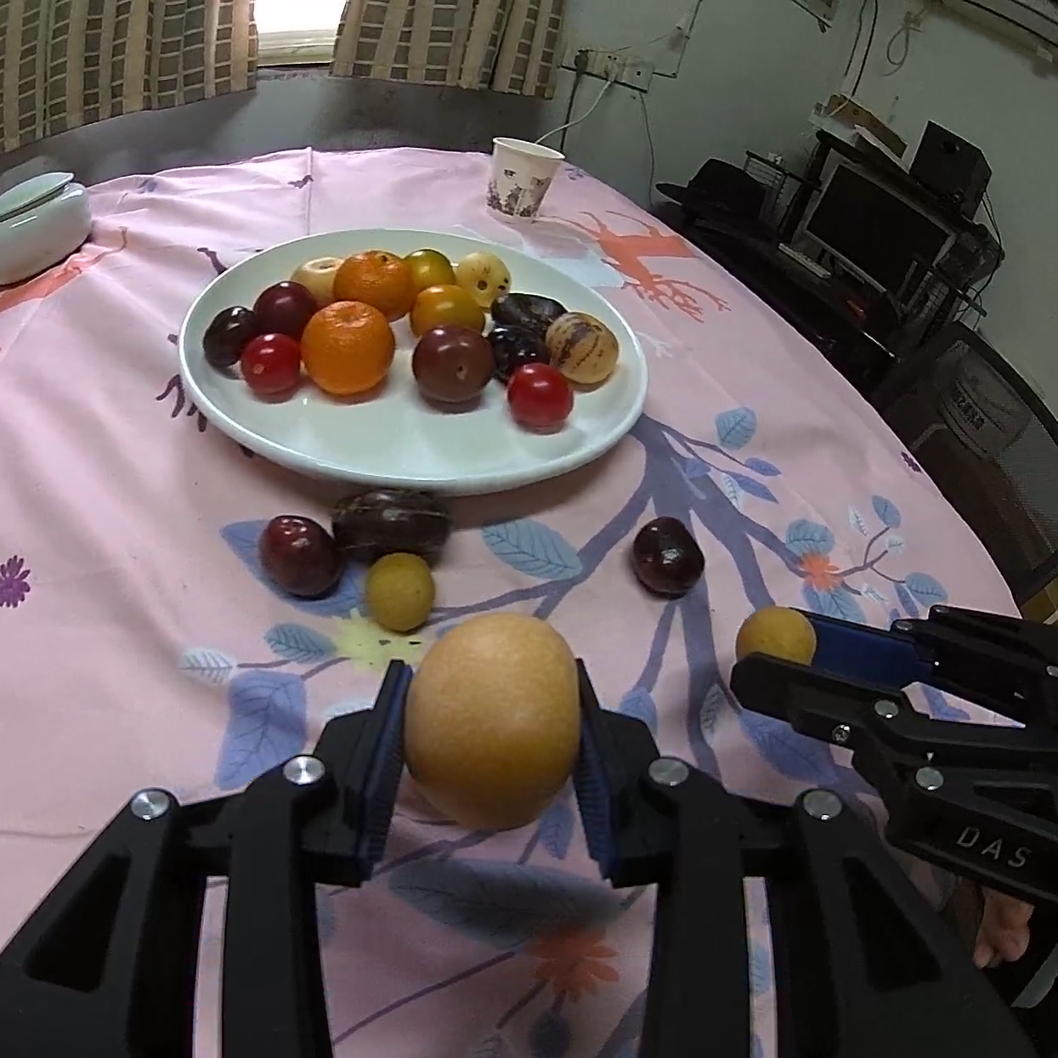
Q1. If paint floods the photo upward from the bottom, does the dark plum at (669, 555) stay clear of it longer than the large tan fruit at (493, 723)? Answer in JSON.
A1. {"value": "yes"}

Q2. Which side of the large tan fruit at (493, 723), left or right as the camera sees it, would you poke so that it slides closer to the dark plum at (669, 555)? Answer in JSON.
A2. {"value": "left"}

Q3. In the camera's image, would moving the dark plum at (669, 555) straight to the left head it toward the large tan fruit at (493, 723)? Answer in JSON.
A3. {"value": "yes"}

Q4. In a camera frame with z pointing forward, is the z-offset from the dark plum at (669, 555) to the large tan fruit at (493, 723) negative or positive? Answer in JSON.
A4. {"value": "negative"}

